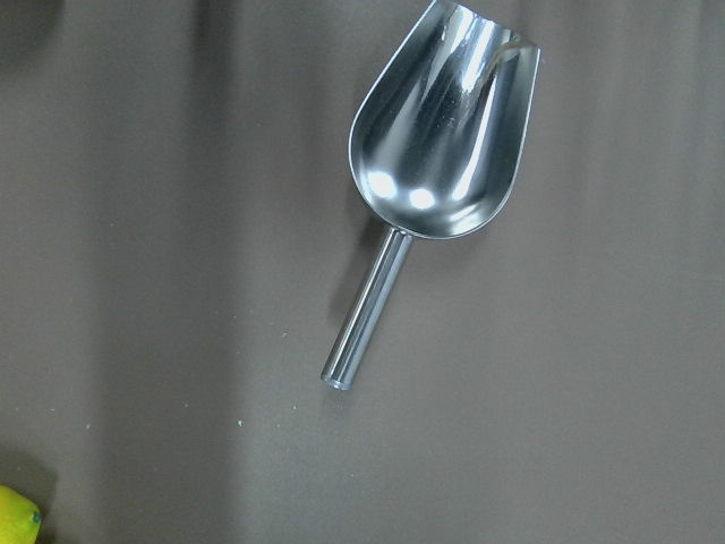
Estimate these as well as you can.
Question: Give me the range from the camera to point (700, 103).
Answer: 33.5 centimetres, roughly.

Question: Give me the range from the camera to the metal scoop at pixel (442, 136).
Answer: 30.4 centimetres, roughly.

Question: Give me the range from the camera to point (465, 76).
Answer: 30.5 centimetres, roughly.

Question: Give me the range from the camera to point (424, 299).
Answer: 33.9 centimetres, roughly.

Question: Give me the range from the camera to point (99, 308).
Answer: 32.9 centimetres, roughly.

